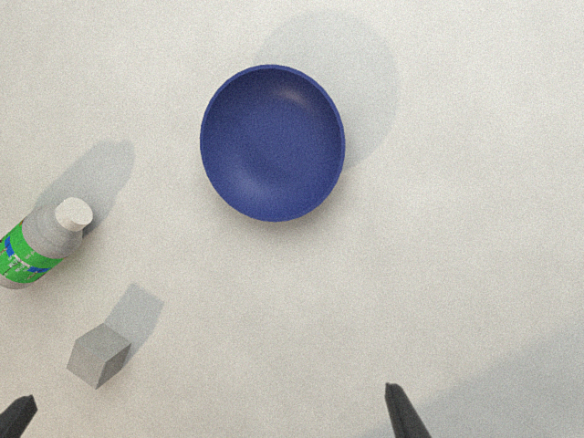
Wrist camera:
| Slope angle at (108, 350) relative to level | 90° |
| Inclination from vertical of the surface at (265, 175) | 88° |
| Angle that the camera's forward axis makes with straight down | 22° |
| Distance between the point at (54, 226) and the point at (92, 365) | 14.3 centimetres |
